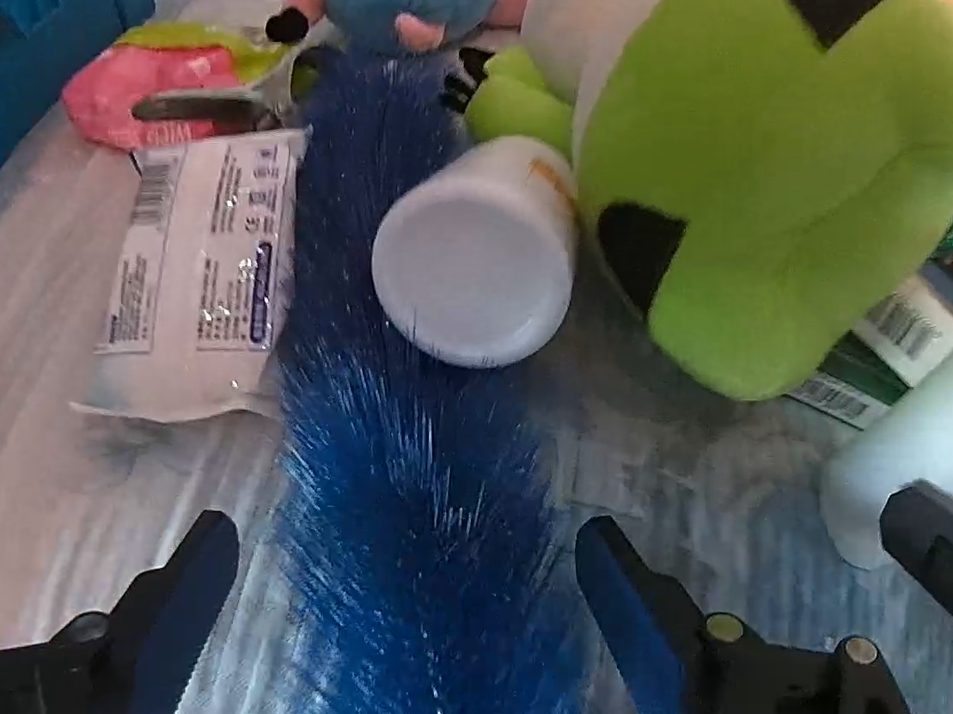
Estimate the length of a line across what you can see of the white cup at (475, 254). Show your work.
Physical size ≈ 4.2 cm
Edges: (371, 266), (575, 244)
Size in the image = √((575 - 371)² + (266 - 244)²) = 205 px
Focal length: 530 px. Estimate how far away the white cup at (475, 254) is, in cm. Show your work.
Distance from the camera = focal length × physical size / size in the image = 530 × 4.2 / 205 = 10.9 cm
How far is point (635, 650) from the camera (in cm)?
7.7
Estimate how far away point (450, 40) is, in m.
0.26
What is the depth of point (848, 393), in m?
0.13
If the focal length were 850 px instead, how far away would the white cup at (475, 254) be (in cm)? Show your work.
Distance from the camera = focal length × physical size / size in the image = 850 × 4.2 / 205 = 17.4 cm
